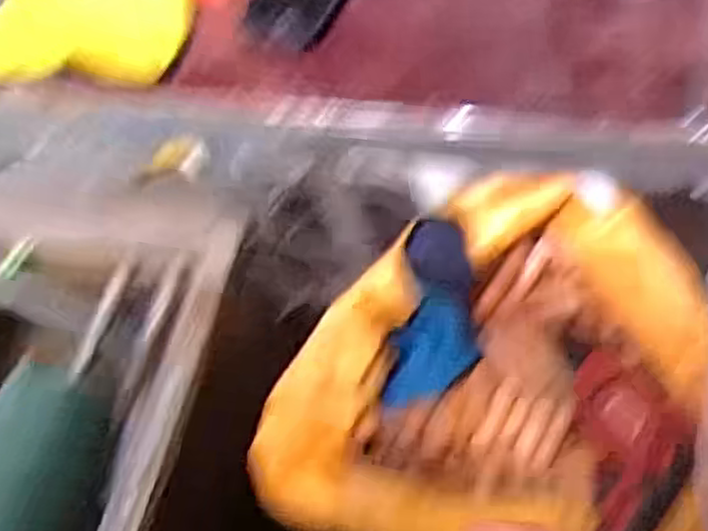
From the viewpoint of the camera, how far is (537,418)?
0.765 meters

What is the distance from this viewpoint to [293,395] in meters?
0.749

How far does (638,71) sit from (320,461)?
1.518 feet

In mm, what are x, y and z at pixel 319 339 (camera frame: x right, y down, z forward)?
(-28, 74, 770)

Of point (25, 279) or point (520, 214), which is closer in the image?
point (520, 214)

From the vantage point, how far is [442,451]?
2.471 ft

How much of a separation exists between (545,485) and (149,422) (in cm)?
37.7

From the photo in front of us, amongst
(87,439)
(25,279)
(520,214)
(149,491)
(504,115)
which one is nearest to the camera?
(504,115)

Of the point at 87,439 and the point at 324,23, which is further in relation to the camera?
the point at 87,439

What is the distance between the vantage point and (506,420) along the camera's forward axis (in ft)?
2.514

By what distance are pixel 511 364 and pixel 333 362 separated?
0.190m

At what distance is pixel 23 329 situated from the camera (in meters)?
0.958

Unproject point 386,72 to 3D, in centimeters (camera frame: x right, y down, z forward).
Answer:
(3.3, -17.1, 66.2)

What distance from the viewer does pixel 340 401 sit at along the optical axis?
753 millimetres

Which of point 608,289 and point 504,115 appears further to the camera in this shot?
point 608,289

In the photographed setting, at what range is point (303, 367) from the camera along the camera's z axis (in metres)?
0.762

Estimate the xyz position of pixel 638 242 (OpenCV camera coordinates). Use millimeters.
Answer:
(273, -22, 666)

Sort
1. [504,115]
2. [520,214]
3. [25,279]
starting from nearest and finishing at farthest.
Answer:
[504,115] → [520,214] → [25,279]

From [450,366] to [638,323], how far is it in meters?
0.204

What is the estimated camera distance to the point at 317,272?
1343 millimetres

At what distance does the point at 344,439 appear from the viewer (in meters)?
0.737

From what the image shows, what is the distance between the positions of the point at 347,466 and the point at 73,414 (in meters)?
0.297

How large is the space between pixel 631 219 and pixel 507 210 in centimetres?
15.8
